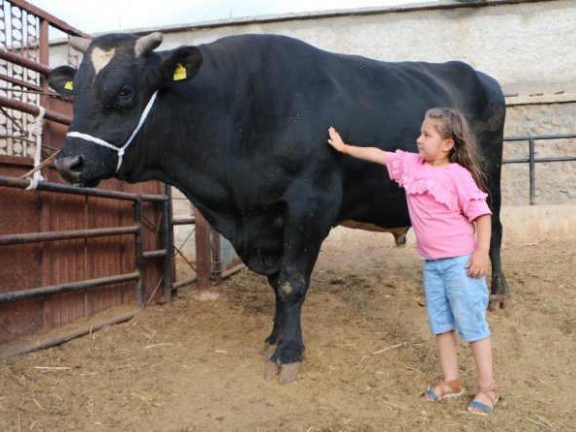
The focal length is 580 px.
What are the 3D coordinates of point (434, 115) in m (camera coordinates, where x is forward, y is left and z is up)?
(3.13, -0.79, 0.54)

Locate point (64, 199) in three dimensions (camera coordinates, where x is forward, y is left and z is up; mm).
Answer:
(4451, 1705, 129)

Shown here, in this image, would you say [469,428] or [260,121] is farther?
[260,121]

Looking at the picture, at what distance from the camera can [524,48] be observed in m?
9.58

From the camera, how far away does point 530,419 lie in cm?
288

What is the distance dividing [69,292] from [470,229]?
2929 millimetres

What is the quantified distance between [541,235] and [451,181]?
5.81 meters

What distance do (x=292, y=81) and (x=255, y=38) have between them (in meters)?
0.47

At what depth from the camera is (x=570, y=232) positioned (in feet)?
26.6

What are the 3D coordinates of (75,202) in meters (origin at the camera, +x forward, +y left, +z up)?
(4.57, 1.66, 0.10)

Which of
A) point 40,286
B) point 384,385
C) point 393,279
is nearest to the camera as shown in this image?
point 384,385

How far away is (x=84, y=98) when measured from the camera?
331cm

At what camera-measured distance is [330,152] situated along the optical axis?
12.5ft

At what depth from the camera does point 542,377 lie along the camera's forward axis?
11.6 feet

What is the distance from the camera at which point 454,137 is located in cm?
311

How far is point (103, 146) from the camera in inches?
130

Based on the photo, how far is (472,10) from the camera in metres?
9.72

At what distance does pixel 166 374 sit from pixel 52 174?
6.27 feet

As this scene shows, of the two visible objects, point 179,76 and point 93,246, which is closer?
point 179,76

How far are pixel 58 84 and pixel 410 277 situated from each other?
13.1 ft

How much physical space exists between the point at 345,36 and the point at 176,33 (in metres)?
2.94

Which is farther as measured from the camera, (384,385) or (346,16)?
(346,16)

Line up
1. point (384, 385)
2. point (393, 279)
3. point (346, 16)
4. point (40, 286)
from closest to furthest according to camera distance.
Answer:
point (384, 385) < point (40, 286) < point (393, 279) < point (346, 16)
